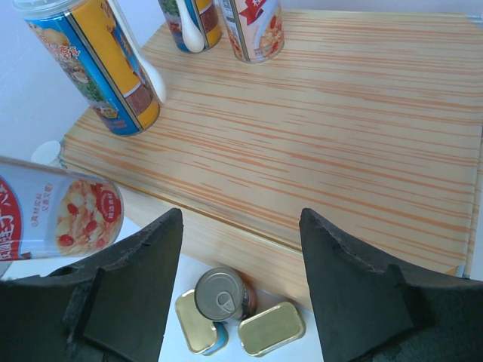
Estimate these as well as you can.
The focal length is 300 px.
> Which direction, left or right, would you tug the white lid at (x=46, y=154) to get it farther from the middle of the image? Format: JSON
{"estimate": "left"}
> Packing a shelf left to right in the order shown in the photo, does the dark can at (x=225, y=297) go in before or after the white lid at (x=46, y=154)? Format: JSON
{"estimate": "after"}
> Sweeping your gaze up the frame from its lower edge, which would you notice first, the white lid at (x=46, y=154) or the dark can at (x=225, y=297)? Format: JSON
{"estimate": "the dark can"}
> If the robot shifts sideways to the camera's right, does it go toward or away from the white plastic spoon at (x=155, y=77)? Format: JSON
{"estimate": "away from"}
